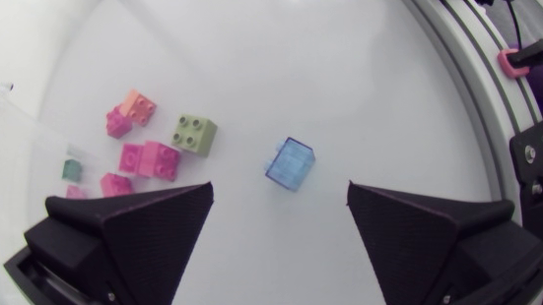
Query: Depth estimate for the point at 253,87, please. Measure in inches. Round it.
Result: Maybe 8 in.
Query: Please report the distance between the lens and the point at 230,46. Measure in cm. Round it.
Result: 23 cm from the camera.
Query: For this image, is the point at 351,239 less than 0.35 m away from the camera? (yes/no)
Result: yes
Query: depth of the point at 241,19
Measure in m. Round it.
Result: Approximately 0.23 m.
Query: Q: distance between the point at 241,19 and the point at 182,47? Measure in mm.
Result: I'd say 84 mm.
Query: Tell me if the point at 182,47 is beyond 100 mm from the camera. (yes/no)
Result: yes
